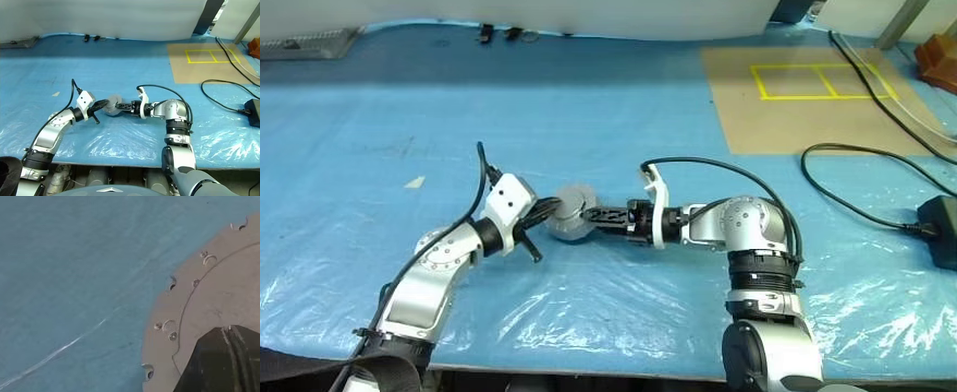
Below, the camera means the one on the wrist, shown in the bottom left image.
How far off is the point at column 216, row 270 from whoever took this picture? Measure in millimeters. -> around 126mm
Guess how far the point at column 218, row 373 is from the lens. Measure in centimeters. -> around 7.1cm
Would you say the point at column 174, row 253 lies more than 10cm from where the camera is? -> yes
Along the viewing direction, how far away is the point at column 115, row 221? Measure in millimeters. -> around 238mm
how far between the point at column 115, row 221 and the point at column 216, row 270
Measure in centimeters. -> around 12.5cm
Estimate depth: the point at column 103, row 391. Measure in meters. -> around 0.157m
